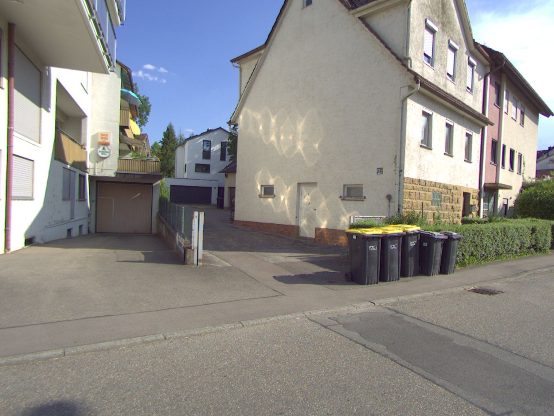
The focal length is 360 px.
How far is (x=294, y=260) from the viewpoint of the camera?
9570 mm

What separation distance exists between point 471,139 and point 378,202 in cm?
714

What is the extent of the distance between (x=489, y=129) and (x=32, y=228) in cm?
1967

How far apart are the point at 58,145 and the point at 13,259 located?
7866 mm

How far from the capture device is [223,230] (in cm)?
1466

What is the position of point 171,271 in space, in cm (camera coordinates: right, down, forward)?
(-217, 125, 733)

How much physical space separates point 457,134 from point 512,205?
693 centimetres

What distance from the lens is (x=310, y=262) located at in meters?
9.23

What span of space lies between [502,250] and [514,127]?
1358 centimetres

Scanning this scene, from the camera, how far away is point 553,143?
2597 inches

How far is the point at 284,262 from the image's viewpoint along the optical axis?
359 inches

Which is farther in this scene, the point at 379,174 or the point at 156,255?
the point at 379,174

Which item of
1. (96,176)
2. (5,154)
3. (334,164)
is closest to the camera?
(5,154)

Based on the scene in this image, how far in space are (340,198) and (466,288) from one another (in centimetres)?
601

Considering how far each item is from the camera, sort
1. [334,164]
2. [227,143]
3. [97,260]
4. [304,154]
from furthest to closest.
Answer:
[227,143]
[304,154]
[334,164]
[97,260]

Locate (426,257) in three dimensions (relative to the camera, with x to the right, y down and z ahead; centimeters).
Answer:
(333, 107, 807)

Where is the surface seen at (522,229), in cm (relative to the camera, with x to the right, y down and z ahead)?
(779, 67, 1162)

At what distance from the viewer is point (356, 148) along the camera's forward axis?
1223 centimetres

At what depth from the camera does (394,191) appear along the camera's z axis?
36.7ft

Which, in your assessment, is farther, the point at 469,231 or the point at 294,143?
the point at 294,143

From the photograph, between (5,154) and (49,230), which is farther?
(49,230)

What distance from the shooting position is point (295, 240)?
13306 millimetres

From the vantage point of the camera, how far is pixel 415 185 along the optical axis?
11.8 meters
